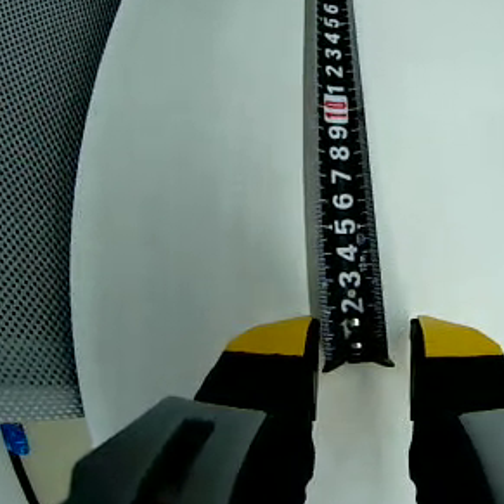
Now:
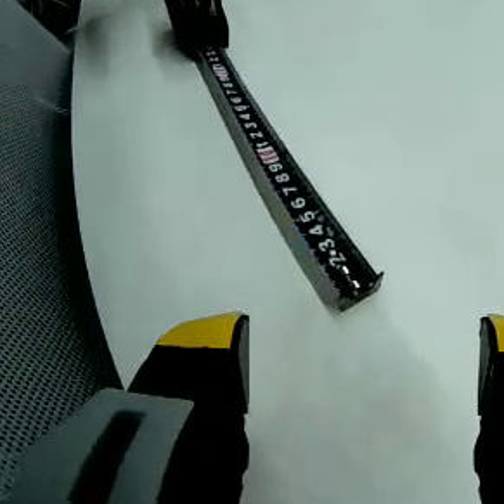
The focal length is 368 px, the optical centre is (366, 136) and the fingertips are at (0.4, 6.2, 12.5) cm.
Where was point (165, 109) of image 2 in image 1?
out of view
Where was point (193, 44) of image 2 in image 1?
out of view
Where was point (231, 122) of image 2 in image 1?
[313, 38]
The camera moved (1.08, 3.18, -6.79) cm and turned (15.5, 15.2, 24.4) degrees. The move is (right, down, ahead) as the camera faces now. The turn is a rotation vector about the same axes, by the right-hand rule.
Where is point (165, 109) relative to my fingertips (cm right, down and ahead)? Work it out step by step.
Same point in image 1: out of view, so can't triangulate
Estimated depth ≈ 24.7 cm
Right of the camera ≈ -15.1 cm
Down from the camera ≈ -2.0 cm
From the fingertips = (right, down, depth) − fingertips = (-15.1, -2.0, 24.7) − (0.4, 6.2, 12.5) = (-15.5, -8.2, 12.2) cm
Would the fingertips close on that exact spot? no
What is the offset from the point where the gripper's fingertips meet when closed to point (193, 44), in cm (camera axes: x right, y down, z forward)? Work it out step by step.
Same point in image 1: out of view, so can't triangulate
Estimated depth ≈ 28.8 cm
Right of the camera ≈ -15.1 cm
Down from the camera ≈ -8.0 cm
From the fingertips = (right, down, depth) − fingertips = (-15.1, -8.0, 28.8) − (0.4, 6.2, 12.5) = (-15.5, -14.2, 16.3) cm
Would the fingertips close on that exact spot? no
